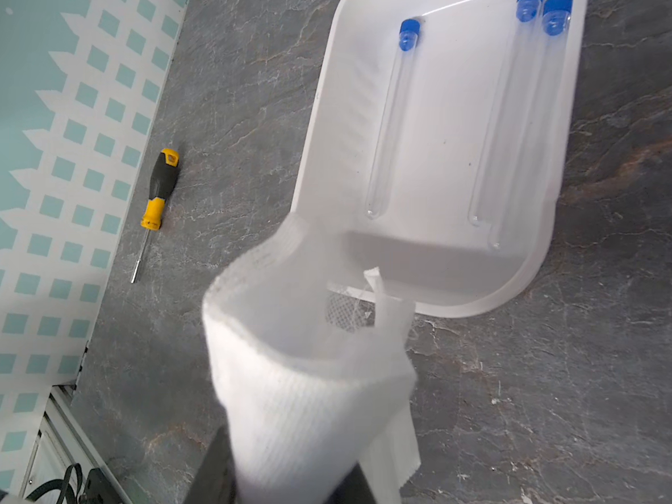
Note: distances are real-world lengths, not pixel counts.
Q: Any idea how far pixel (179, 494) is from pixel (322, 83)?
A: 399 millimeters.
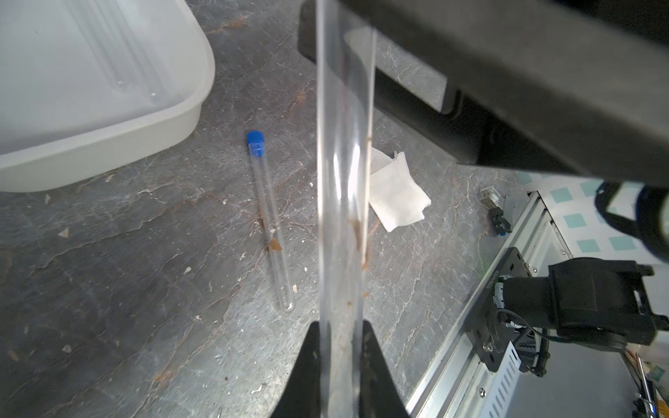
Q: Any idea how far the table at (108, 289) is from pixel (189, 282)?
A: 46 millimeters.
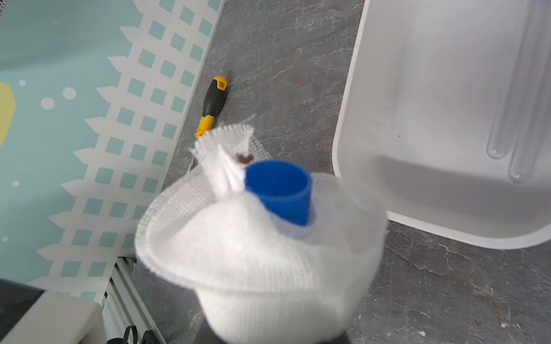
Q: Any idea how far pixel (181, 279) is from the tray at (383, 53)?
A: 295 millimeters.
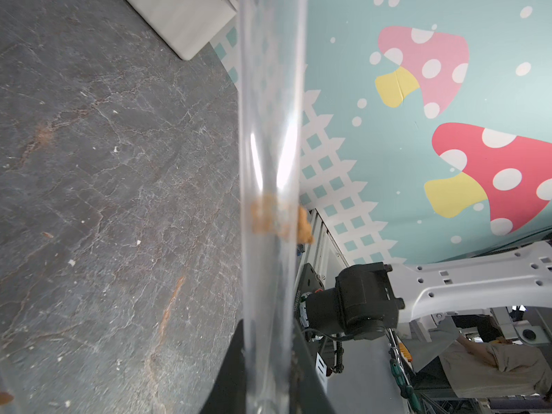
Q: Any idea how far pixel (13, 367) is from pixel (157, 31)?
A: 417 millimeters.
